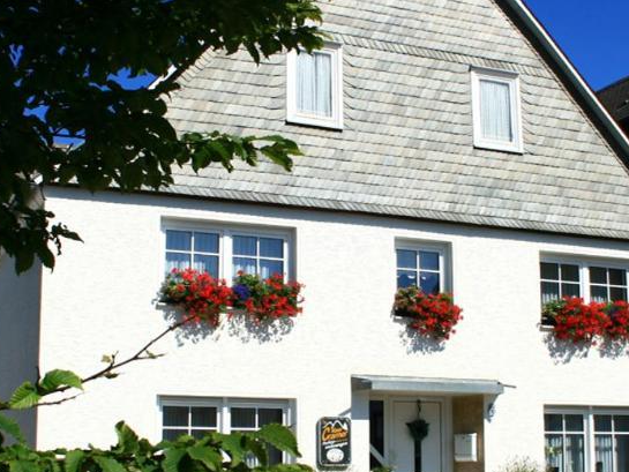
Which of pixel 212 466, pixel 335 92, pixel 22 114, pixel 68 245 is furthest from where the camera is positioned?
pixel 335 92

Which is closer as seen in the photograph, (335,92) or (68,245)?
(68,245)

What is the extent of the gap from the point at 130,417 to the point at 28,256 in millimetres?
9891

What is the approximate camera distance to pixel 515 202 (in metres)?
17.6

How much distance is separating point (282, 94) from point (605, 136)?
578cm

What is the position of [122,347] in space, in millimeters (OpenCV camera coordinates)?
(-2372, 1388, 14572)

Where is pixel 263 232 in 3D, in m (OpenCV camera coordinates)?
(-0.69, -0.05, 15.95)

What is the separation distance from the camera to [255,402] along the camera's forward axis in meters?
15.4

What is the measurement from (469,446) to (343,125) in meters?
4.94

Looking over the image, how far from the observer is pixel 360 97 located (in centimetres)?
1684

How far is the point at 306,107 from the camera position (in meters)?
16.4

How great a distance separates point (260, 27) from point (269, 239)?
11.2 m

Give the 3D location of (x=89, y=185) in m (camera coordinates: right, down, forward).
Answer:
(-0.94, -0.21, 4.95)

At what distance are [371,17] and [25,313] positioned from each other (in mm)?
6562

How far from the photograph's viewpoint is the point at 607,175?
732 inches

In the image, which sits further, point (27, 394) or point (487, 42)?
point (487, 42)

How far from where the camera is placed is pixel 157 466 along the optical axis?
121 inches

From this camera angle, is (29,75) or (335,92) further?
(335,92)

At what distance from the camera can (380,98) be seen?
55.7 ft

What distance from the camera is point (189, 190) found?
15.2m

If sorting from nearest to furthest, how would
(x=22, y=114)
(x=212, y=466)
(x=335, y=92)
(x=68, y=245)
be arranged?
1. (x=212, y=466)
2. (x=22, y=114)
3. (x=68, y=245)
4. (x=335, y=92)

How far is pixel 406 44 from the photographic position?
17434mm

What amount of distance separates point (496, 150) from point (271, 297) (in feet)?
15.3
